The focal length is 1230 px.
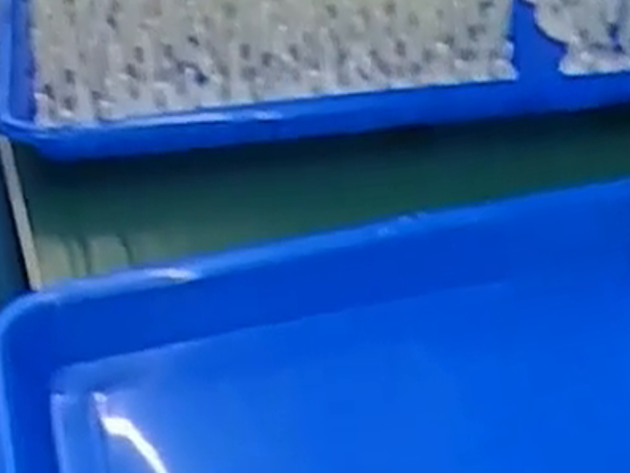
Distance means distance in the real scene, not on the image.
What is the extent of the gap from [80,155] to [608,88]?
0.25m

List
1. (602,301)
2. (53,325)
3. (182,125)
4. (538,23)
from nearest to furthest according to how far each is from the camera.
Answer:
(53,325), (602,301), (182,125), (538,23)

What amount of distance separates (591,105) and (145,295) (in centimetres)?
25.2

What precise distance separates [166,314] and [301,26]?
205mm

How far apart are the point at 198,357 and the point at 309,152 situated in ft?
0.45

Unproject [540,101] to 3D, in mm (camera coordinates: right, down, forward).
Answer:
(107, -64, 581)

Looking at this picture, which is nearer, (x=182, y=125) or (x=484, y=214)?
(x=484, y=214)

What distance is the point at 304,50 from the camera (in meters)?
0.59

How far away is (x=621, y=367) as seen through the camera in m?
0.48

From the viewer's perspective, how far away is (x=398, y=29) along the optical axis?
59.4cm

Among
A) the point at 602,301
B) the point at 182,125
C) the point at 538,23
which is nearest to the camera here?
the point at 602,301

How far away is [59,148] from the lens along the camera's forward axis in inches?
21.73

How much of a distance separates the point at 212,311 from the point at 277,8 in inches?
7.70

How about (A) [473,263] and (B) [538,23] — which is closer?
(A) [473,263]

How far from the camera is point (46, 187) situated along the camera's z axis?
1.778 feet

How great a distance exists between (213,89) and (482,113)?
5.00 inches

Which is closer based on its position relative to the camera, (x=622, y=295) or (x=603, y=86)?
(x=622, y=295)

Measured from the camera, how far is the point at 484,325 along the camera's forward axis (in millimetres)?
476

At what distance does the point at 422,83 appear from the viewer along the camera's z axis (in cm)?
56.2

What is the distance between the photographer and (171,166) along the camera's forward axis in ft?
1.84

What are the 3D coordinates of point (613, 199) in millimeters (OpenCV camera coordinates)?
(118, -14, 481)

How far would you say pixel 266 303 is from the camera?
0.46 metres

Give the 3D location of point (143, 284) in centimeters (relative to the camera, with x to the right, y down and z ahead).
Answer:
(-6.2, 1.7, 45.2)
